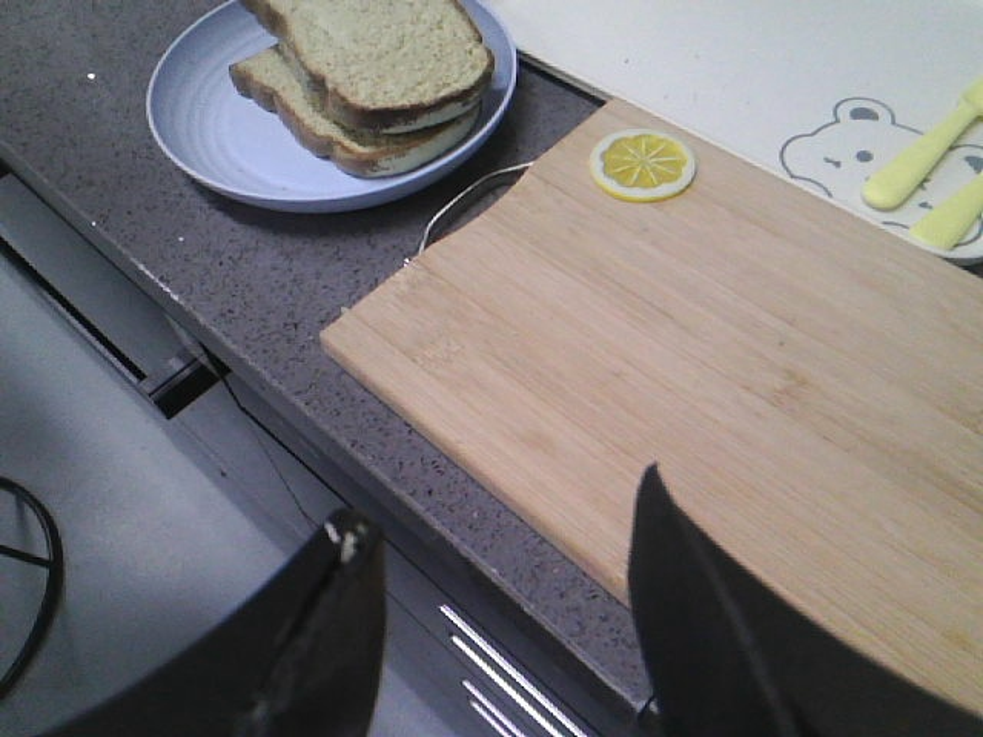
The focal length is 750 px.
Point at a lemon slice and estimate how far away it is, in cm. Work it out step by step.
Location: (639, 165)
Endpoints: (590, 165), (695, 165)
Span in the image = 695 - 590 = 105 px
Physical span: about 5.7 cm
Depth = focal length * physical span / span in the image = 750 * 5.7 / 105 = 40.7 cm
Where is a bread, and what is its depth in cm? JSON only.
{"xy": [390, 65], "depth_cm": 43.0}
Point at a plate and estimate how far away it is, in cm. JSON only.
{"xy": [234, 146], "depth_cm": 47.5}
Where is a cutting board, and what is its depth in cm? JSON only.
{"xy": [734, 333], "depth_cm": 35.8}
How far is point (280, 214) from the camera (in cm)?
44.3
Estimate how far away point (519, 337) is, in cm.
36.3
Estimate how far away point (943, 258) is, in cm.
38.4
